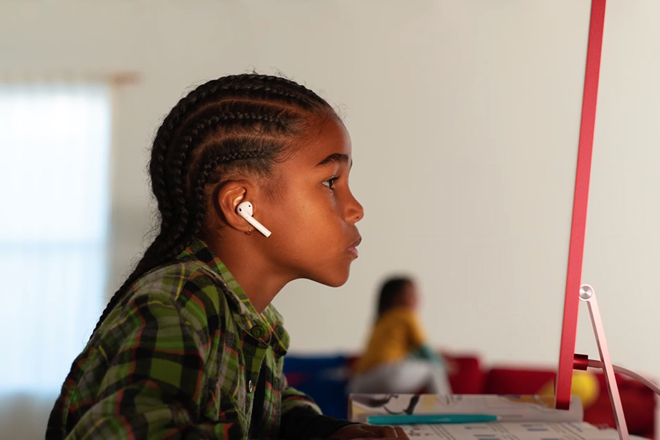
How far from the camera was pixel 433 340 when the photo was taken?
203 inches

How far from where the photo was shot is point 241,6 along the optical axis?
214 inches

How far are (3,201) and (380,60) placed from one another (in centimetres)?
245

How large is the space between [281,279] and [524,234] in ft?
13.6

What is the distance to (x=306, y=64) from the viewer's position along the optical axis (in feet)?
17.5

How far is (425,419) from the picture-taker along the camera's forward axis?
125 centimetres

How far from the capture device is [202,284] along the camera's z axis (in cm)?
92

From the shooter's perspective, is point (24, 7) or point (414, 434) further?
point (24, 7)

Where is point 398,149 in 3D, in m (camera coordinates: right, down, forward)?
(0.41, -0.42, 5.24)

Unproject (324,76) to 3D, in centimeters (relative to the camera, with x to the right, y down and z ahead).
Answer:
(-3, -87, 532)

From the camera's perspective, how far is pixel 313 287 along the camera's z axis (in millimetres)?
5210

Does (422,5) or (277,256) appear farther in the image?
(422,5)

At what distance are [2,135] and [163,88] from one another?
103cm

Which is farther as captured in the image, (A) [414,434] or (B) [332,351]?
(B) [332,351]

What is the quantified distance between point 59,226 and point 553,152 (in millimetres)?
2987

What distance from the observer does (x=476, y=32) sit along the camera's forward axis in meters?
5.24

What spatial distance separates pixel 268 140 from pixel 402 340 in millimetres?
3297

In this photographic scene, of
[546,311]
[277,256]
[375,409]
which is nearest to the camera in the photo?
[277,256]

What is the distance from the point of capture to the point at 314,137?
110 cm

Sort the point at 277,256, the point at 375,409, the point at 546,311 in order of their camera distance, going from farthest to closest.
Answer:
the point at 546,311
the point at 375,409
the point at 277,256

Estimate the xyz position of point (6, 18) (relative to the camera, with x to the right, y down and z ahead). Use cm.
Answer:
(-204, -127, 561)

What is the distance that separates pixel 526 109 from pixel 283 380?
4.18 metres

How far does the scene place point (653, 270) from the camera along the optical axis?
4.96 m
